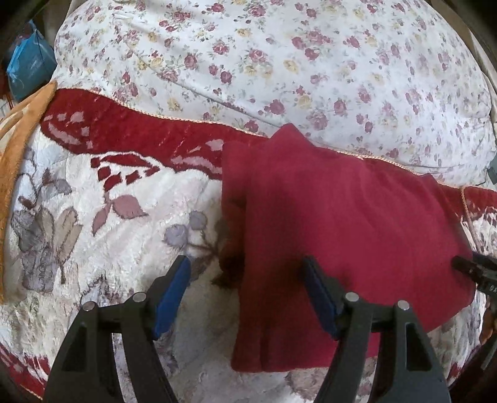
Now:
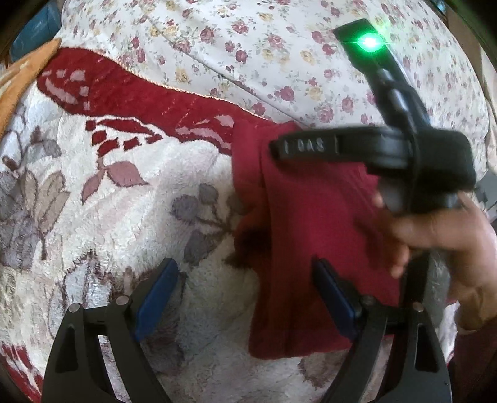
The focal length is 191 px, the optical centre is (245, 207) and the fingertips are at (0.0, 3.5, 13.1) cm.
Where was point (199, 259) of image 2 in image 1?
[191, 281]
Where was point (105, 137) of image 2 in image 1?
[110, 172]
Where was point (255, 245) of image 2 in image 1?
[239, 266]
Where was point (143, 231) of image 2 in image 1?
[143, 258]
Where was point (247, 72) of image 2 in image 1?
[234, 92]
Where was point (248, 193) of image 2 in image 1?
[235, 215]
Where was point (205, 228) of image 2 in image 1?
[195, 252]
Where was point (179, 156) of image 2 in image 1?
[172, 187]
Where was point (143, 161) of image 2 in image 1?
[142, 194]
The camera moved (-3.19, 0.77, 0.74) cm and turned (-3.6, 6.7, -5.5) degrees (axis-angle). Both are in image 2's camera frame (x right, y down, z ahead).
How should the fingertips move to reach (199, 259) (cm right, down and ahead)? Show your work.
Same point in image 1: (191, 281)
Lens distortion: too large to triangulate
Depth by eye: about 12.5 cm
Right of the camera: about -3.1 cm
Down from the camera: about 3.6 cm
Offset = (right, down, depth) - fingertips = (-3.1, 3.6, 12.5) - (0.0, 3.5, 13.1) = (-3.1, 0.1, -0.6) cm
If I closed now, would that point be between the fingertips? maybe
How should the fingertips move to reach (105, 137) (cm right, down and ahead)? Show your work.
Same point in image 1: (110, 172)
Lens distortion: too large to triangulate
Depth by eye: about 17.9 cm
Right of the camera: about -17.5 cm
Down from the camera: about -8.8 cm
Offset = (right, down, depth) - fingertips = (-17.5, -8.8, 17.9) - (0.0, 3.5, 13.1) = (-17.5, -12.3, 4.8) cm
If I closed now, would that point be between the fingertips? no
